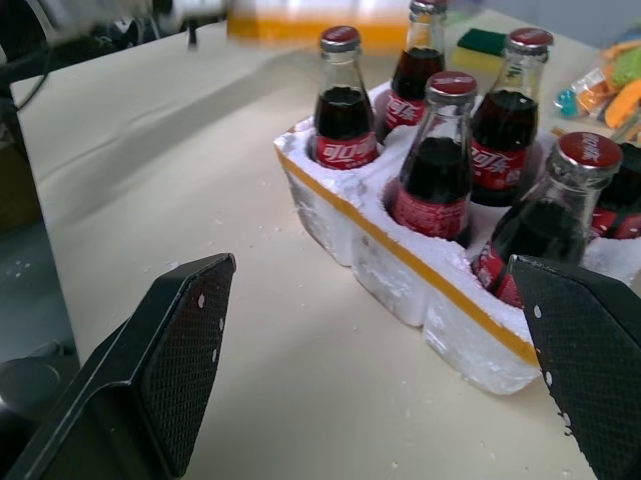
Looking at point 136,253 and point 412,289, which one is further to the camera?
point 136,253

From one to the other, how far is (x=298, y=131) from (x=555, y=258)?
0.702ft

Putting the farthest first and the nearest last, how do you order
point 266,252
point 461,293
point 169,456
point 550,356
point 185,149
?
point 185,149 → point 266,252 → point 461,293 → point 550,356 → point 169,456

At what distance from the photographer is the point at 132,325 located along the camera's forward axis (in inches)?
2.52

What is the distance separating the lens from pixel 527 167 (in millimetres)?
294

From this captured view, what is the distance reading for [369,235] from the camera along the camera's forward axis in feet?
0.88

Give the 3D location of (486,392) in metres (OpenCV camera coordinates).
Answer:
(0.122, 0.110, 0.281)

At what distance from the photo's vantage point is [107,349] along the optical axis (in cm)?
6.0

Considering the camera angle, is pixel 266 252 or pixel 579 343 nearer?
pixel 579 343

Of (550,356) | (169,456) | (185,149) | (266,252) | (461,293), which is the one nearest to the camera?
(169,456)

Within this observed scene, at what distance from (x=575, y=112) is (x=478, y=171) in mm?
303

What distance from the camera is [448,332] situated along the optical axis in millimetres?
260

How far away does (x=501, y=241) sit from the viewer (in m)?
0.22

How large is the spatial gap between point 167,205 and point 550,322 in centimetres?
40.6

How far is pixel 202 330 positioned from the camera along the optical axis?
7.7cm

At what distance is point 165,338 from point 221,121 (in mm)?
505

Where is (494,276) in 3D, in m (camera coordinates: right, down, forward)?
(0.101, 0.021, 0.224)

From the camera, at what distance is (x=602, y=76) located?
0.46 m

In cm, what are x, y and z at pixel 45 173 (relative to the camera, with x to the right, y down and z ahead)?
(-33.0, -8.0, 47.7)

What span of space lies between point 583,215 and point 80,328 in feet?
1.23

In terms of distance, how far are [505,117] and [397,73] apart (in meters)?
0.10

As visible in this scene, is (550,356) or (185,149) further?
(185,149)

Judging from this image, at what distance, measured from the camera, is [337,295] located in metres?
0.34
